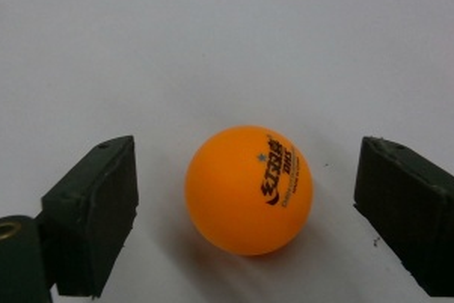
Find the true width of the orange ball. [cm] Roughly is fine.
=> roughly 4 cm
